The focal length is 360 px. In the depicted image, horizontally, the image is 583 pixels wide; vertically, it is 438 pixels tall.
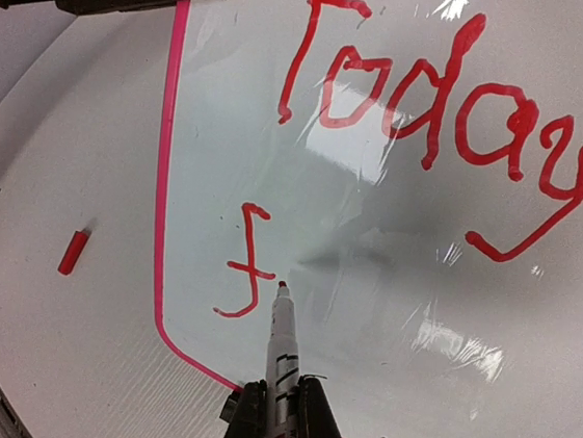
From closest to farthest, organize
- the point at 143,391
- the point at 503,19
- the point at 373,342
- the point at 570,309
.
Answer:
the point at 503,19
the point at 570,309
the point at 373,342
the point at 143,391

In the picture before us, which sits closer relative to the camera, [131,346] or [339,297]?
[339,297]

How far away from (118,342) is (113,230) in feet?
0.313

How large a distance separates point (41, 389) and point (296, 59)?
1.114ft

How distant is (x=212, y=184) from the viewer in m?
0.153

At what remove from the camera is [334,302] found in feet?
0.504

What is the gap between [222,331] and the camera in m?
0.194

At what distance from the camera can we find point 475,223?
0.114 metres

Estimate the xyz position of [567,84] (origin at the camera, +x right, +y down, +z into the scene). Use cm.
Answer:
(8.6, -4.1, 8.2)

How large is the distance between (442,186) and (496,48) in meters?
0.050

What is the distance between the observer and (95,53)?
357 millimetres

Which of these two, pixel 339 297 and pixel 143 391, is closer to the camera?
pixel 339 297

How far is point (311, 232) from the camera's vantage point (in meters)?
0.143

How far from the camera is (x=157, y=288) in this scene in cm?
20.1

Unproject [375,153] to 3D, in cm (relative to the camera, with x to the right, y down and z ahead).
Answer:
(2.9, -2.2, 11.9)

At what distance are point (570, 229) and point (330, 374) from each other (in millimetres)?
132

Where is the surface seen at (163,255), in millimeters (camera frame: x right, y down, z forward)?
(-70, 20, 186)

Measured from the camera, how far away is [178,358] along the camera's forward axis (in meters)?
0.245

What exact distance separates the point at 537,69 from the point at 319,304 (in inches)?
5.01

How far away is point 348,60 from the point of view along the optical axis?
0.109 m

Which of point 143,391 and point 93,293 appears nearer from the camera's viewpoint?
point 143,391

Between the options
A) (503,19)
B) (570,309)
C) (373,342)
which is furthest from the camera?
(373,342)

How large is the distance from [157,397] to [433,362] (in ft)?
0.666
